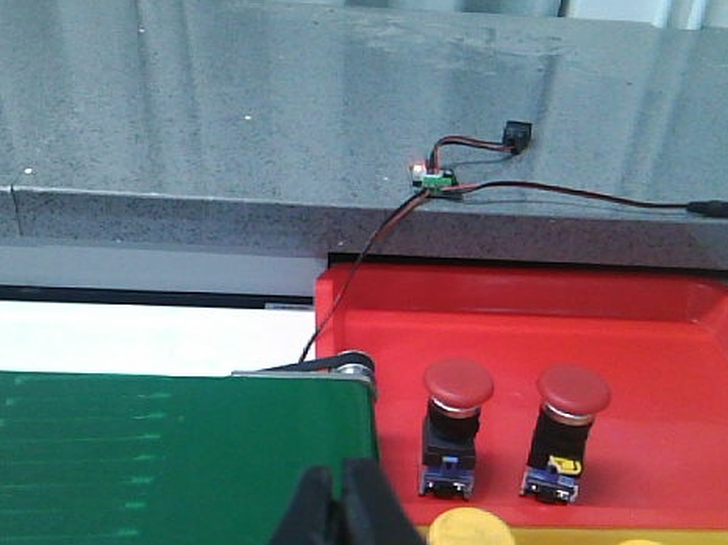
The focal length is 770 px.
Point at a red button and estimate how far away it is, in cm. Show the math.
Pixel: (456, 383)
Endpoints: (425, 383), (492, 383)
Apparent size = 492 − 425 = 67 px
Physical size ≈ 3.6 cm
Depth = focal length × physical size ÷ apparent size = 770 × 3.6 ÷ 67 = 41.4 cm
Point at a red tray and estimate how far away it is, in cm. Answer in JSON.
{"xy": [714, 434], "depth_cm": 50.6}
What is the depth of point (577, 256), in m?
0.569
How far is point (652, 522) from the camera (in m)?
0.398
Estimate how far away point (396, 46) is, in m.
0.904
